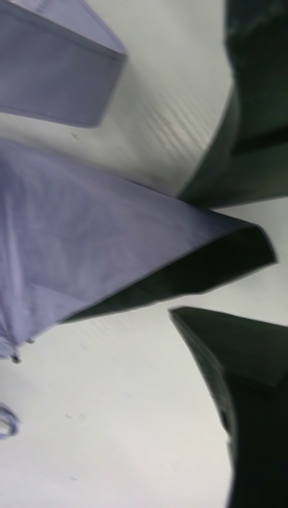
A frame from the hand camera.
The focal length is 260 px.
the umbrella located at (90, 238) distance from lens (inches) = 5.2
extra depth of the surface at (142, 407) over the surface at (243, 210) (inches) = 1.4
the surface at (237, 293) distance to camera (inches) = 8.0
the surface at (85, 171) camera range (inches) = 5.5
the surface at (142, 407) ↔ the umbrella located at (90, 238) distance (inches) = 6.7
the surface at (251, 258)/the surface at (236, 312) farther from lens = surface at (236, 312)
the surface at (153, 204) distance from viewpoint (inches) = 5.1
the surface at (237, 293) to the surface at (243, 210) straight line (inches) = 2.6
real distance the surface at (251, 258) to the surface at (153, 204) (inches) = 2.1
